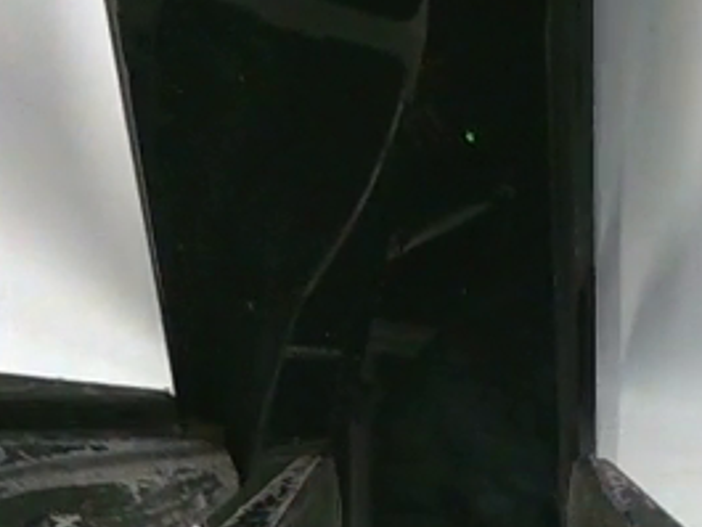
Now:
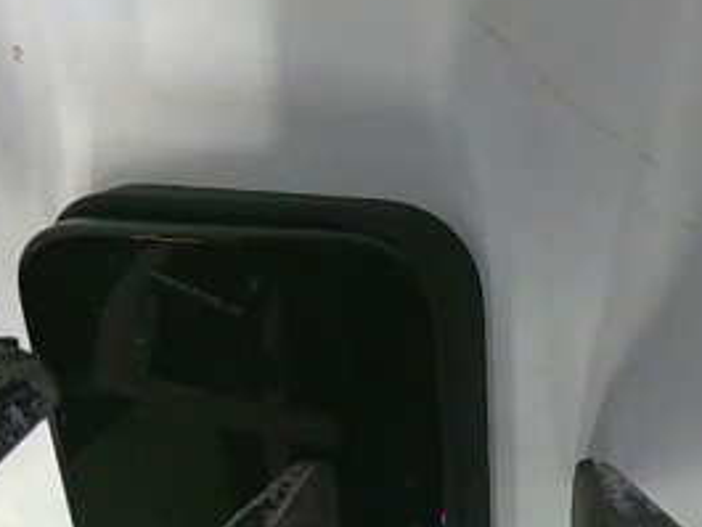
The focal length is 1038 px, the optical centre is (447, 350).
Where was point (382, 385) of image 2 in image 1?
out of view
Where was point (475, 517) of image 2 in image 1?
out of view
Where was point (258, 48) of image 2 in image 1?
out of view
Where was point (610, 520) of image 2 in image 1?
on the gripper
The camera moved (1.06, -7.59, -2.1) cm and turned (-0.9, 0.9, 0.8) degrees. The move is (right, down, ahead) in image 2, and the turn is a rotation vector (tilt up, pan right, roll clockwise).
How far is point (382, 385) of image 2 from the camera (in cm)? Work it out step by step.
Match in image 1: out of view, so can't triangulate
Estimated depth ≈ 15.4 cm
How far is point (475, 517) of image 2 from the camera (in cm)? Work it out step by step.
Match in image 1: out of view, so can't triangulate
Estimated depth ≈ 16.0 cm
